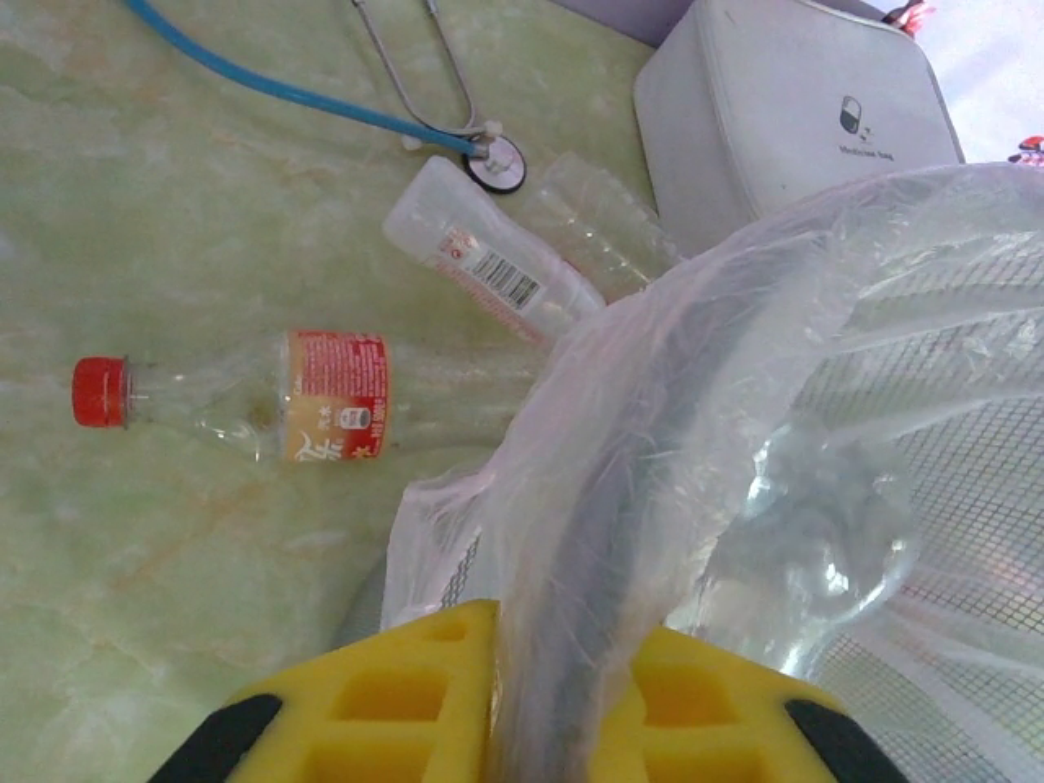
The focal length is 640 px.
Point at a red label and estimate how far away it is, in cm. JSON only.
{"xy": [338, 371], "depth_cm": 29.1}
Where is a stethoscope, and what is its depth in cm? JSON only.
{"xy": [491, 159], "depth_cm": 42.3}
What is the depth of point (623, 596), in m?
0.072
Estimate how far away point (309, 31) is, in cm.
40.5
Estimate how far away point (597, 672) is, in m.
0.067
